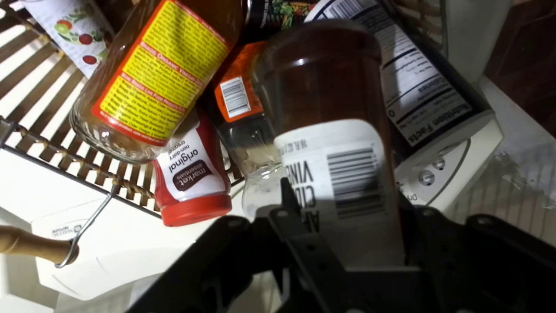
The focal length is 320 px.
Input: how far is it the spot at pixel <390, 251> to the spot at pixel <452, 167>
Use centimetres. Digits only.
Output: 36.8
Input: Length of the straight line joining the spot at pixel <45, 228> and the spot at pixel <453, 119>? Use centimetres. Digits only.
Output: 49.8
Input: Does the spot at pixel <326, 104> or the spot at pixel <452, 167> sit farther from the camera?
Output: spot at pixel <452, 167>
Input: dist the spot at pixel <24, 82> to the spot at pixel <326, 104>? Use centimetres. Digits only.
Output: 26.0
